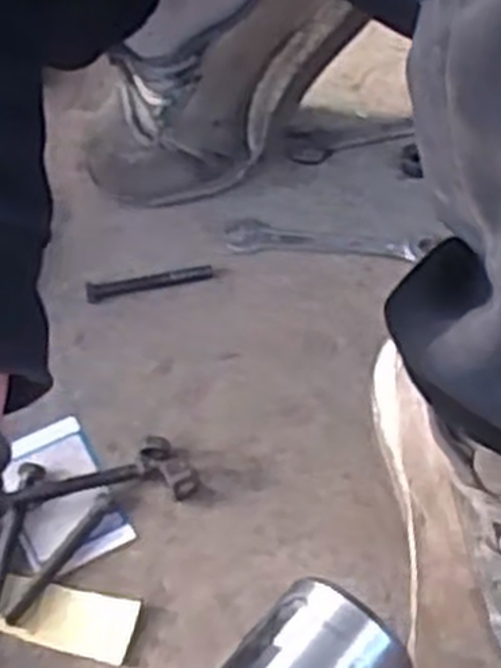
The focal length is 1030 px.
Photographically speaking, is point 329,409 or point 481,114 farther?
point 329,409

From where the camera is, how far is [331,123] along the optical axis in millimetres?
798

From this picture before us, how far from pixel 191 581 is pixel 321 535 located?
0.249 ft

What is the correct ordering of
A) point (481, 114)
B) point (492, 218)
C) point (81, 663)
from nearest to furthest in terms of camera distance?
point (481, 114) < point (492, 218) < point (81, 663)

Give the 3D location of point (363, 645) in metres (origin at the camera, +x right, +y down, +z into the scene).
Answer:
(0.031, 0.086, 0.287)

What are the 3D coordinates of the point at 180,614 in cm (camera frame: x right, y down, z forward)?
(-3.7, 14.9, 55.9)

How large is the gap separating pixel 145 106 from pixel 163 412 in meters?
0.198

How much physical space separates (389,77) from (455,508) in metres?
0.437

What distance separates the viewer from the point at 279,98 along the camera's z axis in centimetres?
71.6

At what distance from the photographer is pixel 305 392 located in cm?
63.7

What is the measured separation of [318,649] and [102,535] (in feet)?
1.029

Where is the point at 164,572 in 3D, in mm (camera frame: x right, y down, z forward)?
(-46, 130, 573)

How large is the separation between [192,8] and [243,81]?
0.231 ft

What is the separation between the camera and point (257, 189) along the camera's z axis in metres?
0.743

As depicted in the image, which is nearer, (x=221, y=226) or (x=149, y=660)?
(x=149, y=660)

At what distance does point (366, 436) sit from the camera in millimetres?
614

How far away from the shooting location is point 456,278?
0.414 metres

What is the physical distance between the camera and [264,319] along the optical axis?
67.5 cm

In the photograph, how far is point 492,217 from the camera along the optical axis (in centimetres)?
27.8

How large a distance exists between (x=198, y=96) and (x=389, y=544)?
11.98 inches

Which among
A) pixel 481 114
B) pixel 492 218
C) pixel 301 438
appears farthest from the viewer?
pixel 301 438

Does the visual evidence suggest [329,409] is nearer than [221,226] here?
Yes

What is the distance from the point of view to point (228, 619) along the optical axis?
1.826 feet
